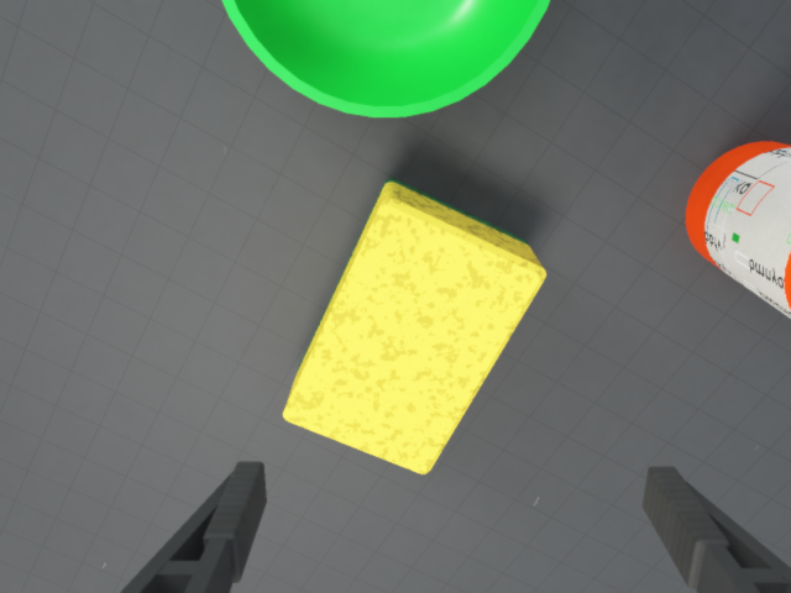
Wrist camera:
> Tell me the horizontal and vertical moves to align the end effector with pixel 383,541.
left 2 cm / down 12 cm
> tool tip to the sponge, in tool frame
left 1 cm / up 0 cm / forward 8 cm
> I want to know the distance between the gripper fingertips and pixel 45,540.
approximately 24 cm
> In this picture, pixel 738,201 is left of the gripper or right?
right
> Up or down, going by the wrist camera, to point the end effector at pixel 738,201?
up
